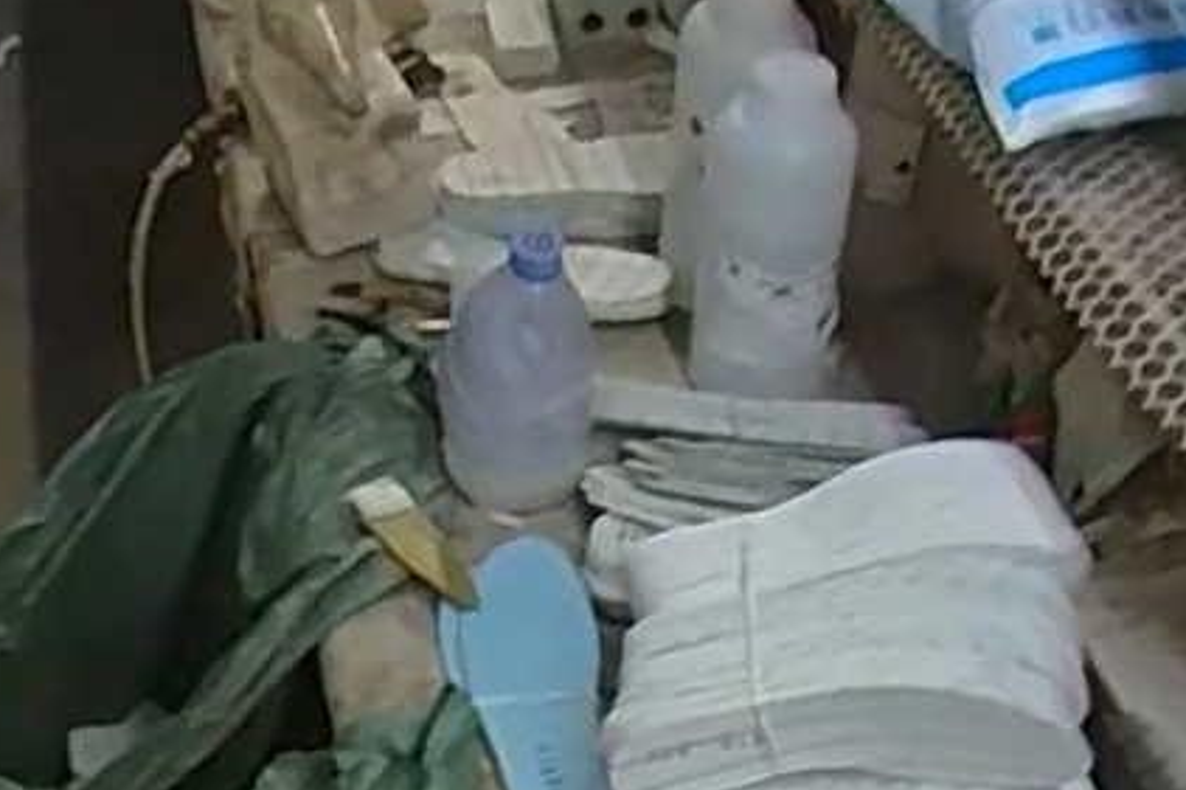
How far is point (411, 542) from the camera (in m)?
1.03
